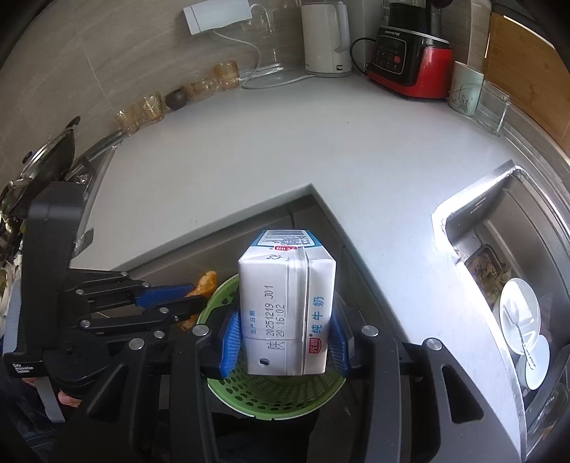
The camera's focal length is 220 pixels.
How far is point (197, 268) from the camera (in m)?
0.332
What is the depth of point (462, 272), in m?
0.177
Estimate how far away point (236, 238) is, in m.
0.314
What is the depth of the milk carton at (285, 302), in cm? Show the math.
True size ≈ 3.8 cm
Endpoints: (240, 302), (331, 302)
Size in the image = 331 - 240 = 91 px
Distance from the camera = focal length × true size / size in the image = 220 × 3.8 / 91 = 9.2 cm
